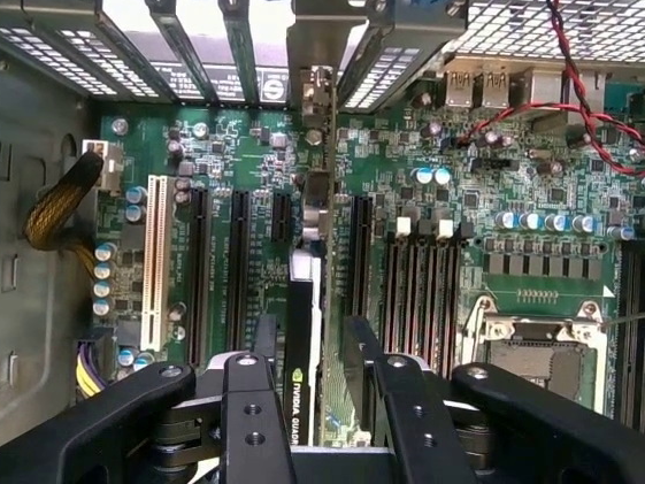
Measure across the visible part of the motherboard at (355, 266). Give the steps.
Actual size ≈ 27.8 cm
Edges: (94, 283), (627, 250)
Apparent size = sqrt((627 - 94)^2 + (283 - 250)^2) = 534 px
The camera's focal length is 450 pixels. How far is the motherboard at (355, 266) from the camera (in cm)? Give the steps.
Depth = focal length * actual size / apparent size = 450 * 27.8 / 534 = 23.4 cm
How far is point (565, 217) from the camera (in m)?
0.233
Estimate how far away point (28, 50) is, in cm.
15.5
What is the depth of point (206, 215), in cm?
23.1
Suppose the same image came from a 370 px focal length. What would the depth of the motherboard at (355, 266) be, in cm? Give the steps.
Depth = focal length * actual size / apparent size = 370 * 27.8 / 534 = 19.3 cm
